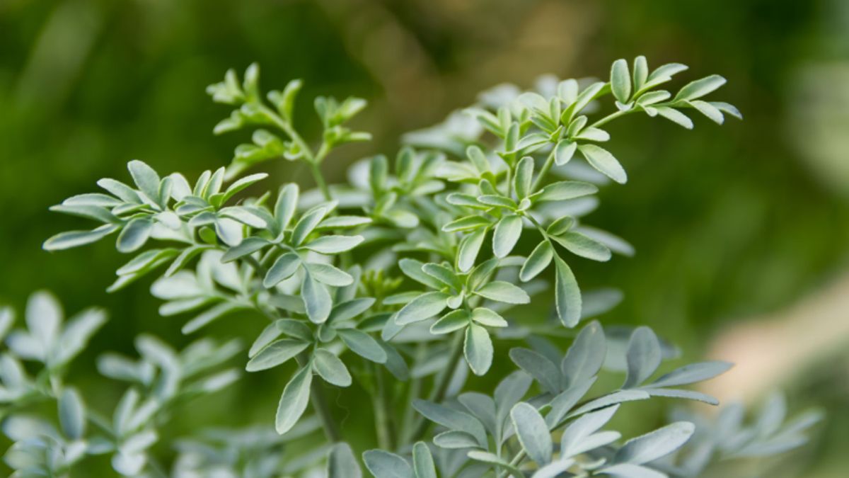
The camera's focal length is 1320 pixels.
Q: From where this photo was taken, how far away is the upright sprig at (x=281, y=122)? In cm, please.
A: 33.4 centimetres
